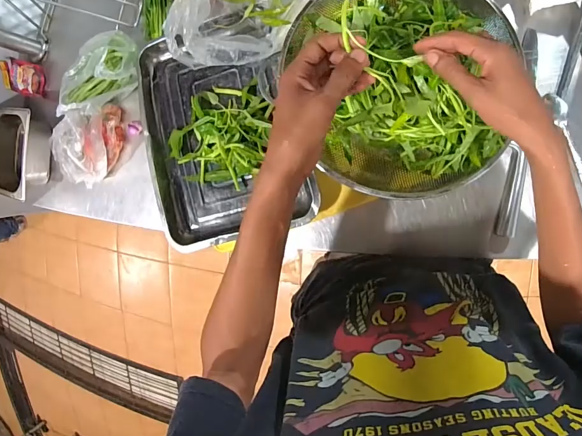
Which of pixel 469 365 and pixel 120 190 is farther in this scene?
pixel 120 190

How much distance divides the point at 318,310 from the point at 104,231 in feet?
5.146

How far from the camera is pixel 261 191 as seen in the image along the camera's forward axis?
1.142 ft

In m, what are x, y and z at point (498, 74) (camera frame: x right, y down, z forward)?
(0.167, -0.115, 0.268)

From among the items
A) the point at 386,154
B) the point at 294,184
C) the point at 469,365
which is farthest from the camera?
the point at 386,154

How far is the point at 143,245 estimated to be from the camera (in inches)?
66.51

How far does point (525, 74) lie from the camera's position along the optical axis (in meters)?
0.271

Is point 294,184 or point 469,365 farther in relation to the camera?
point 294,184

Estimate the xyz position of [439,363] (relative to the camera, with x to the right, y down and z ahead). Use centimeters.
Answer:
(12.3, 13.2, 30.9)

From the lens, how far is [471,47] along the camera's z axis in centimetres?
28.4

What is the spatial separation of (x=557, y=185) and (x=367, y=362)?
0.231 metres

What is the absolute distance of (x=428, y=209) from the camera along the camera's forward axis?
21.26 inches

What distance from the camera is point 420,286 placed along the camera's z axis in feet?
1.470

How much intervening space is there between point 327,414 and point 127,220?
543 mm

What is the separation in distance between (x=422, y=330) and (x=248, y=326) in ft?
0.569

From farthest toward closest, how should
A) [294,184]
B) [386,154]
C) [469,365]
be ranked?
[386,154], [294,184], [469,365]

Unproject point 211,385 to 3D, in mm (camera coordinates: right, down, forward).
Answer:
(-84, 167, 359)

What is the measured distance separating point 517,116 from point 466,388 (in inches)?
8.83

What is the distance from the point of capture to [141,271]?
172.3cm

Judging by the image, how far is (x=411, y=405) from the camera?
0.263 m

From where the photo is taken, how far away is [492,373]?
27.9 centimetres

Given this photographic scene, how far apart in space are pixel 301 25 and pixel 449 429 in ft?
1.534

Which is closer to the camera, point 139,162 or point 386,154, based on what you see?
point 386,154
